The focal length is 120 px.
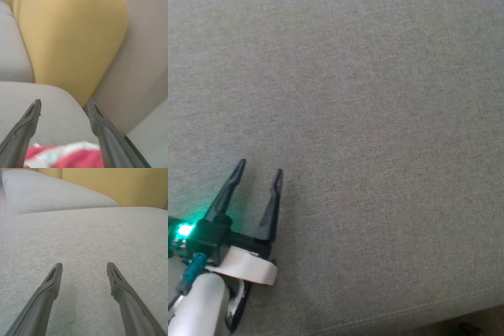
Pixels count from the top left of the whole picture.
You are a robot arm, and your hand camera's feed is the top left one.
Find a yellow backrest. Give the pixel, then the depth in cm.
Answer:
[71,46], 40.9 cm

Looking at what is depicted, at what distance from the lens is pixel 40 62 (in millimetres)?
448

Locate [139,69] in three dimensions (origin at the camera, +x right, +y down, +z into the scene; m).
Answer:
(0.214, -0.057, 0.497)

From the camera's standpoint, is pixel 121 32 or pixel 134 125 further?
pixel 134 125

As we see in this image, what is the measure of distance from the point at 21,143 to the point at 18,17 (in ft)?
4.401

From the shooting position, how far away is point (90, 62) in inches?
19.07

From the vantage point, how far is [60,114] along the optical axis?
27.2 cm

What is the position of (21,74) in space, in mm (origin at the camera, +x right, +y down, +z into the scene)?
(-253, -41, 438)

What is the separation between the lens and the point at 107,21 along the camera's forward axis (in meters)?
0.417

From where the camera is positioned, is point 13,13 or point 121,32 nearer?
point 121,32

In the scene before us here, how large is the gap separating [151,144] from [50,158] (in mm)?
648

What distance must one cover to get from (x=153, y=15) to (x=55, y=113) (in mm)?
467

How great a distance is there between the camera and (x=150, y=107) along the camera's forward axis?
583 mm

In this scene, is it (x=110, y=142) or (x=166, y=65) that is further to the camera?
(x=166, y=65)

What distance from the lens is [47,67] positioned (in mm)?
433

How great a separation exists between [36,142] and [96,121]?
0.158 metres

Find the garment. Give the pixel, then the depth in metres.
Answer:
(64, 155), 0.140 metres

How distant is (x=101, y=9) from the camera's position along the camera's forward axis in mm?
389

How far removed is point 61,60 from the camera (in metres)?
0.420
